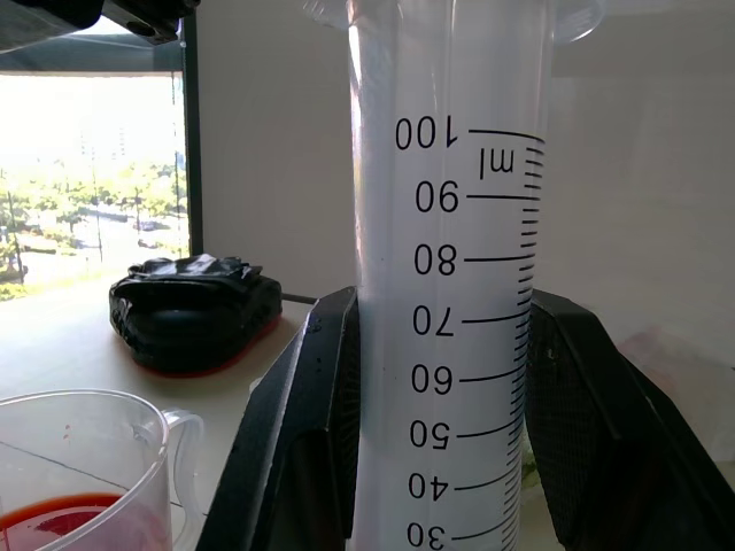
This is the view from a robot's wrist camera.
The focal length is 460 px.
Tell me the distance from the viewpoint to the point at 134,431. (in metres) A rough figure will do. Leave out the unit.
0.20

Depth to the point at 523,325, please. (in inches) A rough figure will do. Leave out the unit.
3

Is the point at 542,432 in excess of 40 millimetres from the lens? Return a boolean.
True

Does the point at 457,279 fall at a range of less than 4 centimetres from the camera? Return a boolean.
False

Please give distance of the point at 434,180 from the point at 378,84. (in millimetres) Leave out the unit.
19

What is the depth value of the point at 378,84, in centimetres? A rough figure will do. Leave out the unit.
8

